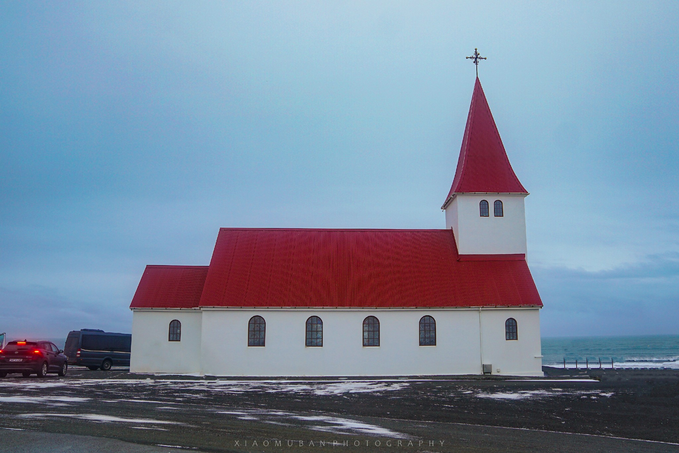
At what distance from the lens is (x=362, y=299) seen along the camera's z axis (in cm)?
2703

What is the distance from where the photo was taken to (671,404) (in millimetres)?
16594

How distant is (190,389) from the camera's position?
1966cm

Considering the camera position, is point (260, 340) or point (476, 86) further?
point (476, 86)

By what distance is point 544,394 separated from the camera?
1844cm

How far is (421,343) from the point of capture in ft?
87.4

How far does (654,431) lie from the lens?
1202cm

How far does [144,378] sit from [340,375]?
358 inches

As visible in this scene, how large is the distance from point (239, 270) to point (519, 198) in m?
16.1

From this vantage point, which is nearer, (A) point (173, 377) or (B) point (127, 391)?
(B) point (127, 391)

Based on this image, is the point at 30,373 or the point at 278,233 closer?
the point at 30,373

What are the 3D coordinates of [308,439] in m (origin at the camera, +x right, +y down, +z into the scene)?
(-0.59, 3.99, 9.98)

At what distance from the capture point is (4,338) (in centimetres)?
3247

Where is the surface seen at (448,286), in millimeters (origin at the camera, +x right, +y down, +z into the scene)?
(5686, 3142, 27891)

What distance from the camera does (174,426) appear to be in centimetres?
1098

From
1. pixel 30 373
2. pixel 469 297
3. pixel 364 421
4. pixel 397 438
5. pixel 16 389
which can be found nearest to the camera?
pixel 397 438

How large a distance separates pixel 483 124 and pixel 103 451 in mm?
28227

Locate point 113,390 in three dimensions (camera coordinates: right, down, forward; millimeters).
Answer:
(-7815, 5676, 18422)

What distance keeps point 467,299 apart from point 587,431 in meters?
15.4

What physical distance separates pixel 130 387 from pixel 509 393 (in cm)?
1377

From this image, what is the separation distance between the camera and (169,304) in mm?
28438

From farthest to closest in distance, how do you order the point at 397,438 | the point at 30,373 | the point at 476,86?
the point at 476,86, the point at 30,373, the point at 397,438

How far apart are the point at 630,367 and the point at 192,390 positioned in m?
32.1
